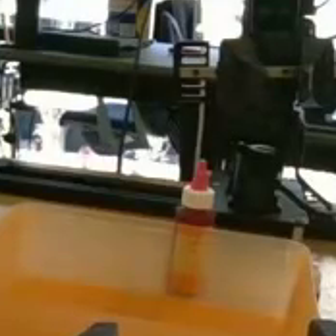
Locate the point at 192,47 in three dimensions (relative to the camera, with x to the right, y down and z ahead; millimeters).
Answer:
(22, -111, 600)

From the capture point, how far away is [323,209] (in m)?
0.78

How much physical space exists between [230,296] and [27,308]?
21.7 centimetres

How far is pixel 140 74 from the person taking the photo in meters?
1.11

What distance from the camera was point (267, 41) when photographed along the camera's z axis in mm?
585

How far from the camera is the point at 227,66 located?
1.893 feet

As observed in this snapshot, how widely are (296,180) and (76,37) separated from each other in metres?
0.55

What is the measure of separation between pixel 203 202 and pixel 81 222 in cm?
11.2

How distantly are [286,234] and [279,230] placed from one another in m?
0.01

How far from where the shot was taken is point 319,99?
560mm

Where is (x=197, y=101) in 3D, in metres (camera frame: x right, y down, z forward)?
(0.027, -0.061, 0.594)

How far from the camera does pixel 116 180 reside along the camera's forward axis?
2.806 feet

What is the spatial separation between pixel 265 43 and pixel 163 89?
542 mm

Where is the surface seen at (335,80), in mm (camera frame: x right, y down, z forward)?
(145, -75, 564)

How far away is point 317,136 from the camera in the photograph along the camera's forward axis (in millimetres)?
1069

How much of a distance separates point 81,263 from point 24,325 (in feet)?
0.61

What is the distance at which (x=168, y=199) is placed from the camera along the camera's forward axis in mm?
808

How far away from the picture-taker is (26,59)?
1.14 m
